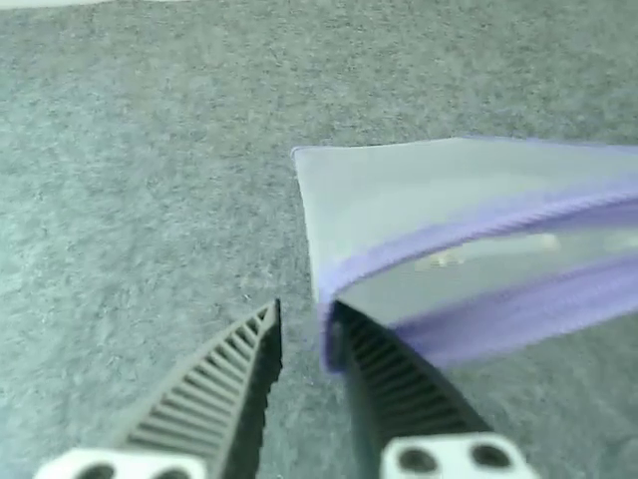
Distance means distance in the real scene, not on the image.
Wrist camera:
The straight-line distance between the spot at (274,412) and the spot at (138,256) is 11.0 cm.
The picture puts the spot at (138,256) at a depth of 24.7 cm.
The camera is separated from the spot at (165,165) by 27.0 cm.
In this image, the depth of the spot at (119,229) is roughly 25.2 cm.
